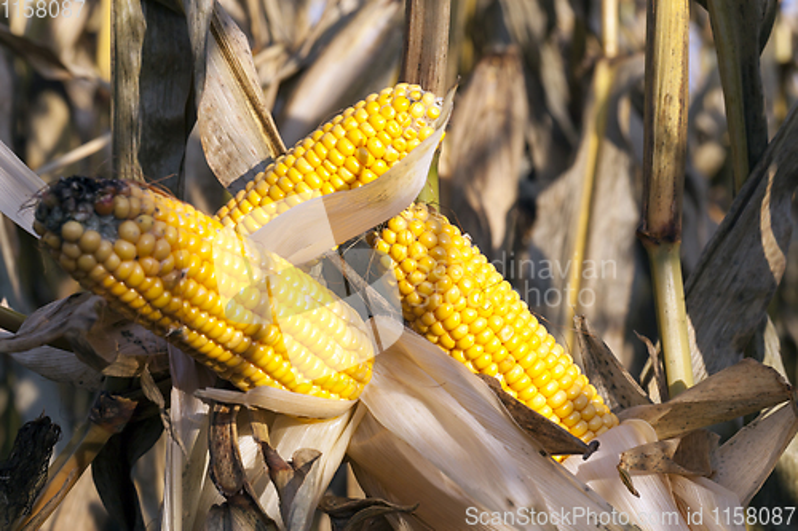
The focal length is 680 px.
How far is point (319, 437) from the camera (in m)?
0.34
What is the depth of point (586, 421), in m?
0.37
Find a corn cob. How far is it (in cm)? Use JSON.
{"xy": [203, 289], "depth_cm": 29.2}
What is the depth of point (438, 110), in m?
0.37
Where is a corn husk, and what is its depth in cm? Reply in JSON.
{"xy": [455, 445], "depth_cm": 33.8}
